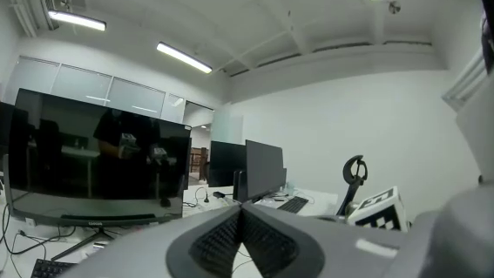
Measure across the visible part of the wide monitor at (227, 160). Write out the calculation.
Real size: about 34.9 cm
Opposite edges: (226, 186), (229, 143)
Size in the image = sqrt((229 - 226)^2 + (186 - 143)^2) = 43 px
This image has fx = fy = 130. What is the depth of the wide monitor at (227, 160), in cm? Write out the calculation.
Distance = focal length * real size / size in the image = 130 * 34.9 / 43 = 105.5 cm
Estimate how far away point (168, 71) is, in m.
2.62
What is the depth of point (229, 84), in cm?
386.7
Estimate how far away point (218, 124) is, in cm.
319.8
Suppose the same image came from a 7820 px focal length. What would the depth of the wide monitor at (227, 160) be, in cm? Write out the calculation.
Distance = focal length * real size / size in the image = 7820 * 34.9 / 43 = 6346.9 cm
